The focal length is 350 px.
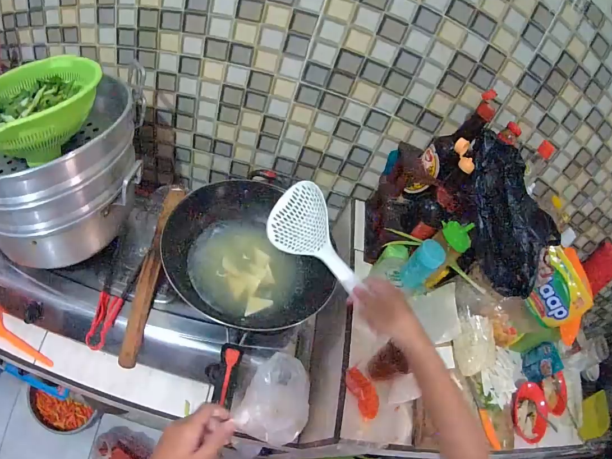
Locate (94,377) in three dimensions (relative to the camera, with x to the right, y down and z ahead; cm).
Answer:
(-44.2, 30.6, 57.8)

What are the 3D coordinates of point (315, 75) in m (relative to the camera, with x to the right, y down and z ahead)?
(0.029, -0.305, 0.639)

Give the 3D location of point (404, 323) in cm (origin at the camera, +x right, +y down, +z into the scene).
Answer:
(12.0, 10.8, 39.2)

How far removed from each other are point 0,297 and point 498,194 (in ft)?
3.476

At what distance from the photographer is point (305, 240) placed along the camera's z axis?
1.942 feet

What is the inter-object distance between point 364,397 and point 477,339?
0.276 metres

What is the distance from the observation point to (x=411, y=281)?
0.602 meters

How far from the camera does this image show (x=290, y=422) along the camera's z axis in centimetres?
55.6

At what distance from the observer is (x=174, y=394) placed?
60.9 cm

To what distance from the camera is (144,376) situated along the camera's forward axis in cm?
59.7

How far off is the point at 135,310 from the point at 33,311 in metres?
0.264

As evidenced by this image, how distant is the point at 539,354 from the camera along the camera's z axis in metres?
0.714

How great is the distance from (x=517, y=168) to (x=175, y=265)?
0.687 m

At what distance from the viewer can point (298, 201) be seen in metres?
0.644

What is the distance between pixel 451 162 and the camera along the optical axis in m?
0.631

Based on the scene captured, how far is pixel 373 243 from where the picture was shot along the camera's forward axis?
31.66 inches
